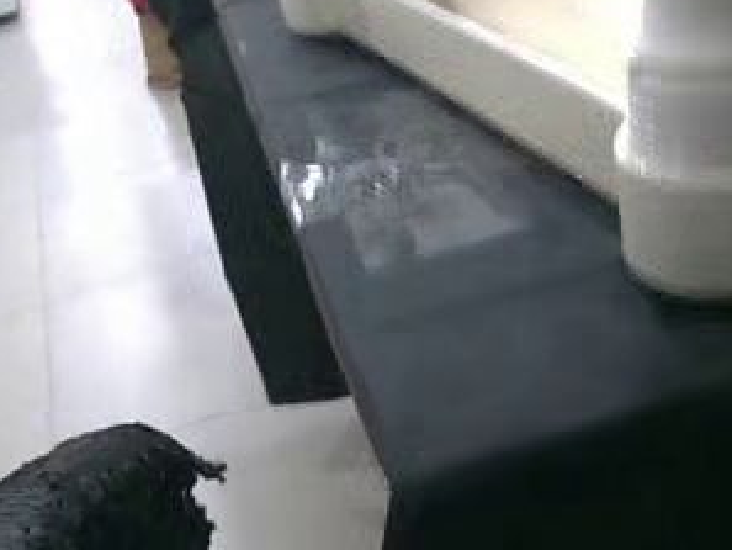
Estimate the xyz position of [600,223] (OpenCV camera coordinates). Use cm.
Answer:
(7.1, -1.5, 30.0)

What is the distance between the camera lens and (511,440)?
0.23m

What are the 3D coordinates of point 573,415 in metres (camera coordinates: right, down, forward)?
(0.048, 0.033, 0.226)

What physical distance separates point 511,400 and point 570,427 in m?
0.02

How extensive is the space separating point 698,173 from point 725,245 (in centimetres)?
1.9

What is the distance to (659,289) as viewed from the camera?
0.26 metres

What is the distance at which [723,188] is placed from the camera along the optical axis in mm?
239

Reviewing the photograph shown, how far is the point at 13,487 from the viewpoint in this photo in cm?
8.3

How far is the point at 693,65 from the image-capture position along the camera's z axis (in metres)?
0.23

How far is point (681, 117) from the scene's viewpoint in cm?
24.0

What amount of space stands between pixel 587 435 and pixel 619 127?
0.11 meters

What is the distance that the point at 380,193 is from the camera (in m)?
0.35

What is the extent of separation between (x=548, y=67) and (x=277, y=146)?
0.13 metres

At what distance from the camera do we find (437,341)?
26.5 centimetres

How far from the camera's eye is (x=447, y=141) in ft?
1.23

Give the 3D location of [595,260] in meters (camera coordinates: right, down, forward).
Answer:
(0.065, -0.004, 0.283)

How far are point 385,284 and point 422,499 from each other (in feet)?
0.28

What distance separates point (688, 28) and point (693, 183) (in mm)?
36
